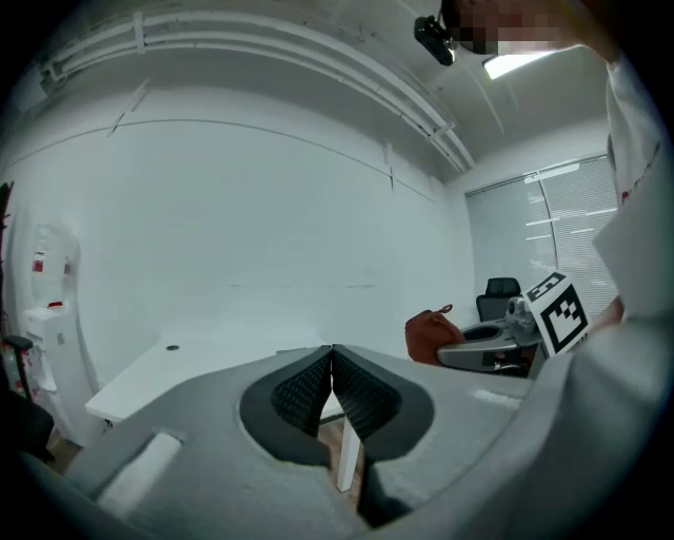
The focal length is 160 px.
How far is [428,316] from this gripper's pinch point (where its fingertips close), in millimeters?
152

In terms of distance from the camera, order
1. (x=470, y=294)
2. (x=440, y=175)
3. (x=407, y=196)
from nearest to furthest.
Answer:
(x=407, y=196) → (x=470, y=294) → (x=440, y=175)

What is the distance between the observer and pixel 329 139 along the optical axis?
3.804 feet

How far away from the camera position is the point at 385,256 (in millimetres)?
1320

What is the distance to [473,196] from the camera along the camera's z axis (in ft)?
5.908

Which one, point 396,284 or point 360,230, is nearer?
point 360,230

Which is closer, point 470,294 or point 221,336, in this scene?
point 221,336

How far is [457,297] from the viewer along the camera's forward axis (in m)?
1.914

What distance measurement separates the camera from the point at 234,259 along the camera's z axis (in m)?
0.783

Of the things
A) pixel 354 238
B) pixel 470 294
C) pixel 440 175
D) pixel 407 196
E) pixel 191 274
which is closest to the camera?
pixel 191 274

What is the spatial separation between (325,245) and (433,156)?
2.783 m

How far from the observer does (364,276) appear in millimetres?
1193

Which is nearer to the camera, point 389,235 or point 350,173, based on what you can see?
point 350,173

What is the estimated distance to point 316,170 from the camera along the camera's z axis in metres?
1.076

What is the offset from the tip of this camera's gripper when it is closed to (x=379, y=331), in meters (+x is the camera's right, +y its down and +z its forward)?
(0.341, 0.470, 1.106)

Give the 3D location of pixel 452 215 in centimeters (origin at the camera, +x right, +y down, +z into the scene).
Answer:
(177.3, -79.4, 206.2)

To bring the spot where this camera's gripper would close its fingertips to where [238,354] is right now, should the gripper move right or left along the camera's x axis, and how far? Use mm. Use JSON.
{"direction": "left", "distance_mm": 481}

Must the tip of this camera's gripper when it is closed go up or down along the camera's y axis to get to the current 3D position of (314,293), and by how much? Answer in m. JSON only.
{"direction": "down", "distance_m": 0.113}

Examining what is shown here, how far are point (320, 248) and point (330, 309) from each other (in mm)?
410

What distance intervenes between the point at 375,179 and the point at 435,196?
121.5 cm

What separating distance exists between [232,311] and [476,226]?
2.852 m

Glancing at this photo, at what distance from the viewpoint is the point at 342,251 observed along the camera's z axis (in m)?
1.120

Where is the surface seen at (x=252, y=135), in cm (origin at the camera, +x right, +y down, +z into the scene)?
(-59.5, -93.2, 85.1)

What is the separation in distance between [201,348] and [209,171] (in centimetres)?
99.2

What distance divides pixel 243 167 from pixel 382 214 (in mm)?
1146

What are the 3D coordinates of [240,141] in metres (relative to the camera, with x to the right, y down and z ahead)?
(-0.650, -0.852, 0.812)

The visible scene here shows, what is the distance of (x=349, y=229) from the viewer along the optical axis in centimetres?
116.4
